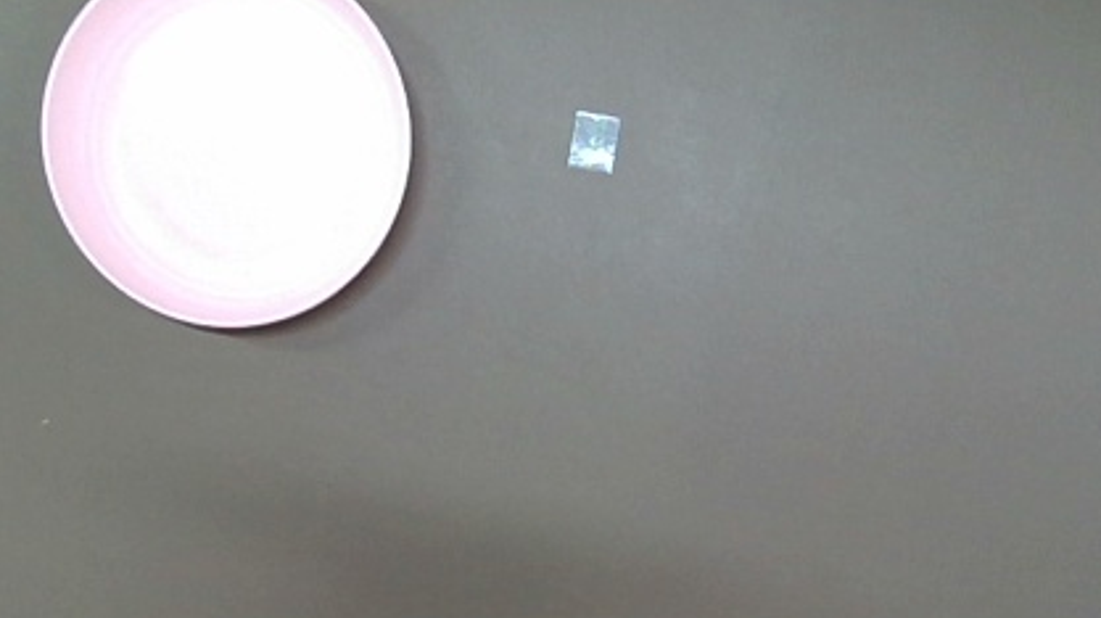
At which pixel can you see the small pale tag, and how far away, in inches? <598, 141>, 21.8 inches
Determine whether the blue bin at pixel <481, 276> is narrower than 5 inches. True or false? not visible
